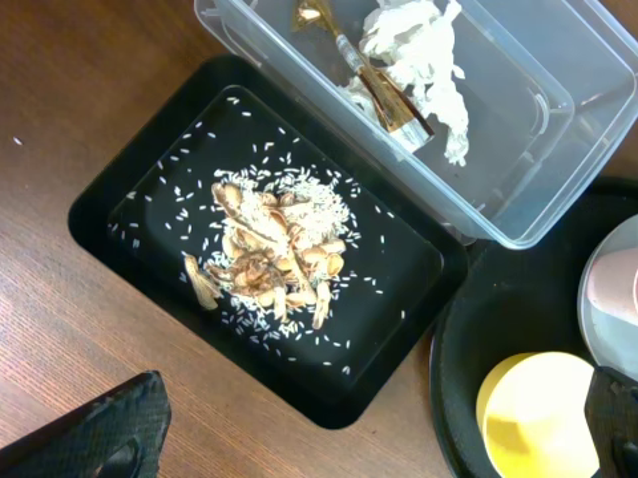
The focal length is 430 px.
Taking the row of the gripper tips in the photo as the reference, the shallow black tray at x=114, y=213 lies above it.
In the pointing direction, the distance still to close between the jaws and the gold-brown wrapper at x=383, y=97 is 28.9 centimeters.
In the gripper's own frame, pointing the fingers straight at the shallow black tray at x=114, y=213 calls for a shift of 21.8 centimeters left and 6.1 centimeters down.
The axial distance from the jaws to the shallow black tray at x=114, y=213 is 25.3 centimeters.
